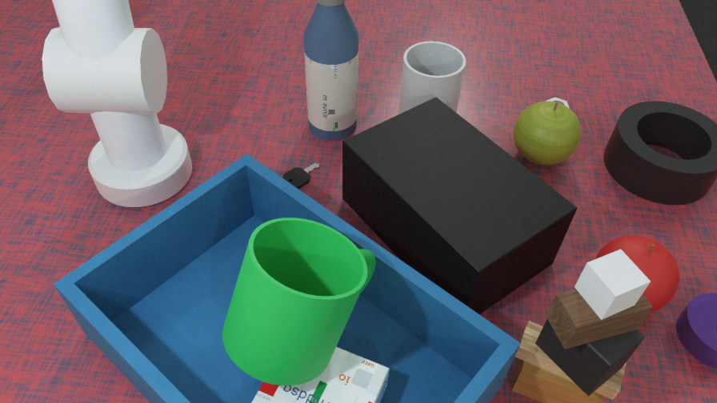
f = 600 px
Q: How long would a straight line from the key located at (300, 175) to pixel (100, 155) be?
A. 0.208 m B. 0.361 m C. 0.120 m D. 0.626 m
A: A. 0.208 m
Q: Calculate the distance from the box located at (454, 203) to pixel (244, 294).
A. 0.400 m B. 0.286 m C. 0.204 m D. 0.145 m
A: C. 0.204 m
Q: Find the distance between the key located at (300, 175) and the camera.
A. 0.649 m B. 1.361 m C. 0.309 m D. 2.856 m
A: A. 0.649 m
